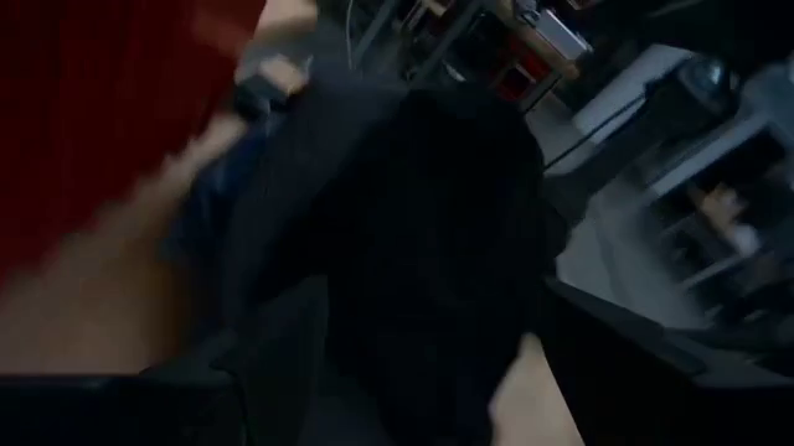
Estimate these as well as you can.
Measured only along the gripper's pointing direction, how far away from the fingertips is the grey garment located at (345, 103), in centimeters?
Approximately 17.9 cm.

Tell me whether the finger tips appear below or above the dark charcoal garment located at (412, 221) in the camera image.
The finger tips appear below the dark charcoal garment located at (412, 221) in the camera image.

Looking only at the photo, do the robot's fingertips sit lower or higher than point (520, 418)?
In the photo, the robot's fingertips appear higher than point (520, 418).

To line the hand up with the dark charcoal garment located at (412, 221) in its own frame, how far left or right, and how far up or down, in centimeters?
It's 0.3 cm to the left and 2.5 cm down.

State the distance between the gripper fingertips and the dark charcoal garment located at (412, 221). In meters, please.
The gap is 0.136 m.

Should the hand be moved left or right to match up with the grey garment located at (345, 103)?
Left.

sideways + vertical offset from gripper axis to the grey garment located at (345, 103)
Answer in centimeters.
To center the grey garment located at (345, 103) on the tool axis, the gripper moves 4.7 cm to the left and 4.2 cm up.

